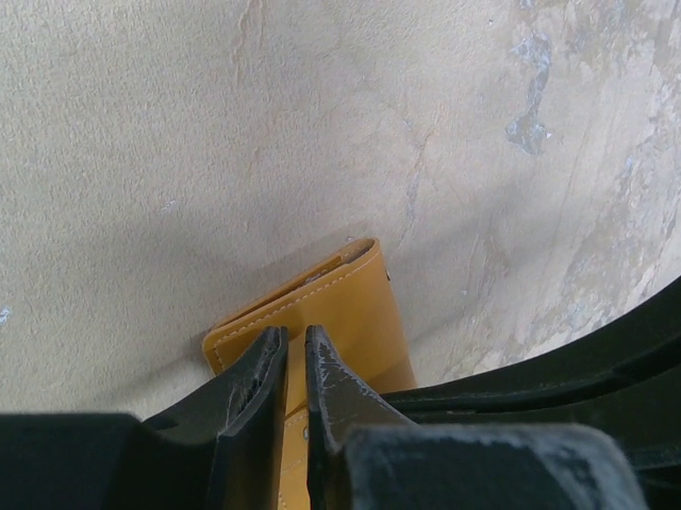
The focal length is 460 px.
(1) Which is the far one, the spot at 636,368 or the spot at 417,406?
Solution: The spot at 417,406
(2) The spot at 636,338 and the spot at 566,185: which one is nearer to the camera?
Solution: The spot at 636,338
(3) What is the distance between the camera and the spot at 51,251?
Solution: Roughly 123 mm
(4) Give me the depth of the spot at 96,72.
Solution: Roughly 120 mm
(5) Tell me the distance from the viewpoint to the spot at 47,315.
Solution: Roughly 125 mm
